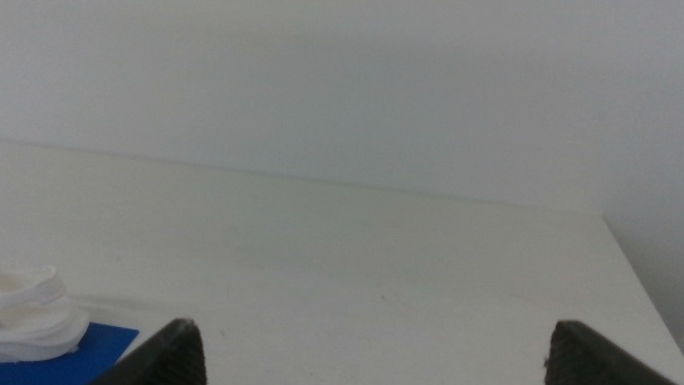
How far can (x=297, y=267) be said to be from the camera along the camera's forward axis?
48.5cm

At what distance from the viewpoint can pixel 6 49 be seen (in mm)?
656

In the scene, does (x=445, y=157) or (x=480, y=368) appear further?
(x=445, y=157)

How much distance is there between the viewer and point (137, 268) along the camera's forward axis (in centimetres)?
45.8

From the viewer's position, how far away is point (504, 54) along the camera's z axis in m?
0.59

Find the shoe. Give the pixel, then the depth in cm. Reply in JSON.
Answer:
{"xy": [10, 312], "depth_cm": 37.2}

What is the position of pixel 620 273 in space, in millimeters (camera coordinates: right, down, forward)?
(262, 76, 533)

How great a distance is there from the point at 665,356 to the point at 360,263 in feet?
0.81

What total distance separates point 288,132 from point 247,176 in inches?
2.74

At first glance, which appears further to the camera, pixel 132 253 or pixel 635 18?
pixel 635 18

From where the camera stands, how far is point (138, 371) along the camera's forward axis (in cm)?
8.9

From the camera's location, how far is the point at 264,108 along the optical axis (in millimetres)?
643

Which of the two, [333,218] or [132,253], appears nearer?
[132,253]

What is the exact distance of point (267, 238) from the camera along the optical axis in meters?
0.52

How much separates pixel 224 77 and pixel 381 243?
0.26 metres

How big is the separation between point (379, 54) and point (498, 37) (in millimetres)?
122

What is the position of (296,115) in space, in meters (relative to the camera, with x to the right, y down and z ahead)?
(-0.052, -0.087, 0.642)

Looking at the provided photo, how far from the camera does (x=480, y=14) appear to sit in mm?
573

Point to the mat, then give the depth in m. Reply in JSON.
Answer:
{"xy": [35, 375], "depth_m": 0.352}
